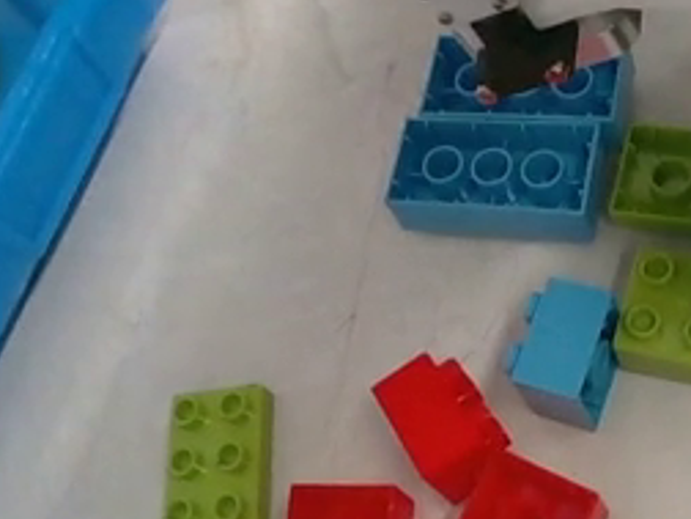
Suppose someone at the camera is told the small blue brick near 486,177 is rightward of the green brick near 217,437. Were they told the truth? yes
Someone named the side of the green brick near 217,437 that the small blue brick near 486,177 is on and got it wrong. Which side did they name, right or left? left
